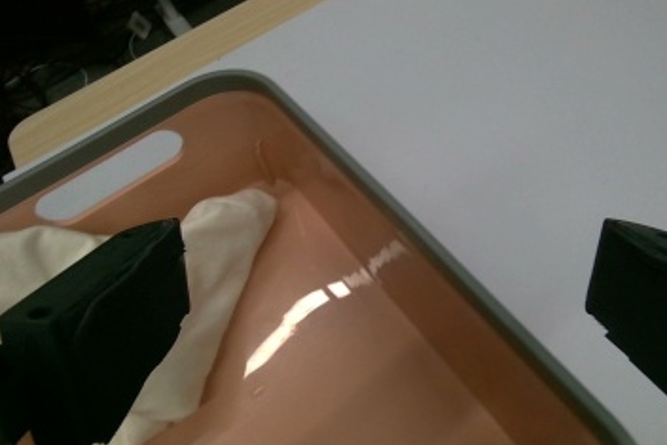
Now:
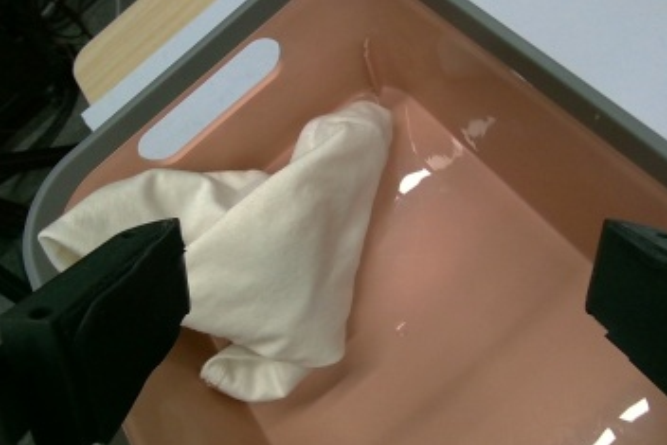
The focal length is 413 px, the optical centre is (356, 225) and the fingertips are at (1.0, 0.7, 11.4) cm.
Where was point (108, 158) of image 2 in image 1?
[1, 212]
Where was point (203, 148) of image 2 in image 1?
[102, 214]
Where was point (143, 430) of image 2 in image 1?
out of view
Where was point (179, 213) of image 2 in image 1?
[57, 265]
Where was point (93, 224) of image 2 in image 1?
out of view
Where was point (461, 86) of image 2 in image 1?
[333, 185]
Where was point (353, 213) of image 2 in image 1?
[225, 280]
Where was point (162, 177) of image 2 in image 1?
[48, 233]
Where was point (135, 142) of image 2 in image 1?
[34, 202]
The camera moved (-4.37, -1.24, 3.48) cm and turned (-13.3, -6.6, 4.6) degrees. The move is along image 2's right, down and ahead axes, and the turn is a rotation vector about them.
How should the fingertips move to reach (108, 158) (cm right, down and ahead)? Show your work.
In image 1: (1, 212)
Lens distortion: small
Without the rotation = (1, 212) rotated by (13.3, 6.6, -4.6) degrees = (65, 144)
Shift in x = 65 - 108 = -43 px
Pixels from centre = 65 - 356 = -291 px
Depth = (focal length * move right - pixels from centre * move ahead) / shift = (413 * (-4.37) - (-291) * 3.48) / (-43) = (-1804.81 - (-1012.68)) / (-43) = -792.13 / (-43) = 18.4 cm
Right of the camera = (x - centre x) * depth / focal length = (108 - 356) * 18.4 / 413 = -11.0 cm
Down from the camera = (y - centre y) * depth / focal length = (158 - 225) * 18.4 / 413 = -3.0 cm
From the fingertips = (right, down, depth) - fingertips = (-11.0, -3.0, 18.4) - (1.0, 0.7, 11.4) = (-12.0, -3.7, 7.0) cm
Would closing now pinch that exact spot? no
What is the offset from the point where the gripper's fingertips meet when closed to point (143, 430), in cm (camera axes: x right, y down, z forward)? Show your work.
In image 1: out of view, so can't triangulate
Depth: about 15.4 cm
Right of the camera: about -8.1 cm
Down from the camera: about 7.8 cm
From the fingertips = (right, down, depth) - fingertips = (-8.1, 7.8, 15.4) - (1.0, 0.7, 11.4) = (-9.1, 7.1, 4.0) cm
Would closing now pinch that exact spot? no
